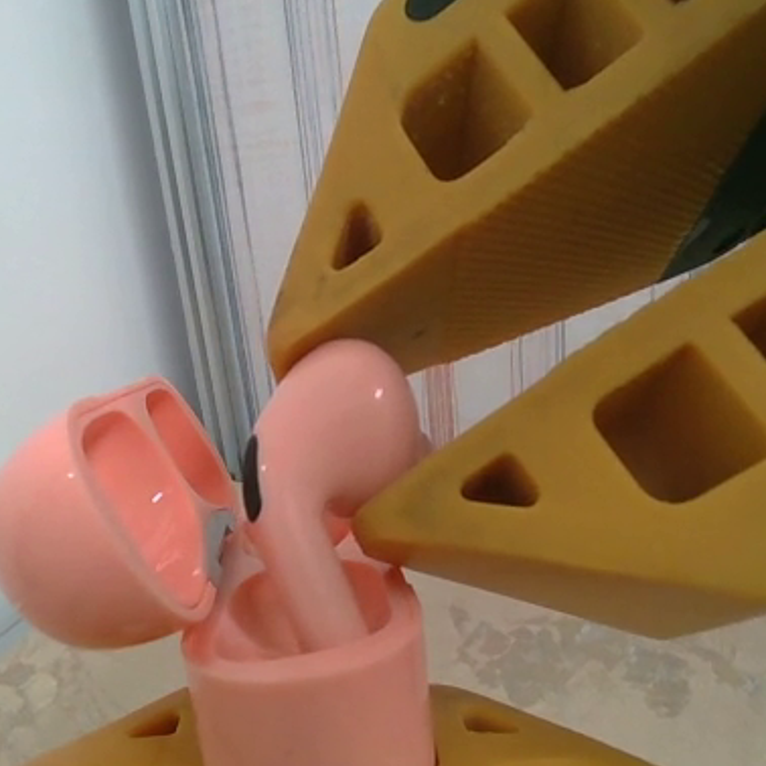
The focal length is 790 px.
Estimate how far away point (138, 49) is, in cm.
76.3
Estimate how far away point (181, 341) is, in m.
0.903
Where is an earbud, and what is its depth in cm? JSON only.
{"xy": [335, 436], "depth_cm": 6.9}
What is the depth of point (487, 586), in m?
0.077
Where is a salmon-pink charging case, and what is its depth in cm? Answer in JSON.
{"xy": [96, 513], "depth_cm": 6.9}
